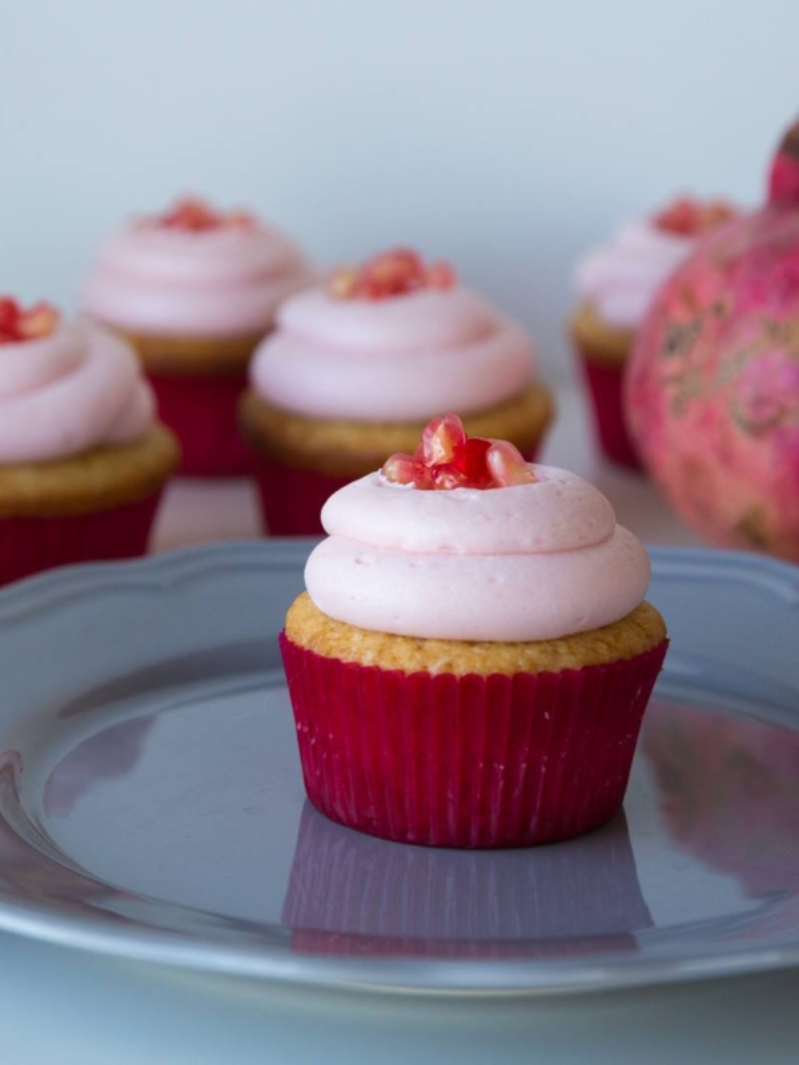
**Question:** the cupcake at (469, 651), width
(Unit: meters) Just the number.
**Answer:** 0.072

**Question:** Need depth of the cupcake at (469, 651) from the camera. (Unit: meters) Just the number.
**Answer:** 0.485

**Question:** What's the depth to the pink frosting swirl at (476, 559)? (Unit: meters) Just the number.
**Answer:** 0.482

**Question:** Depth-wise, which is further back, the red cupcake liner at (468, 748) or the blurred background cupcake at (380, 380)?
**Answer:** blurred background cupcake

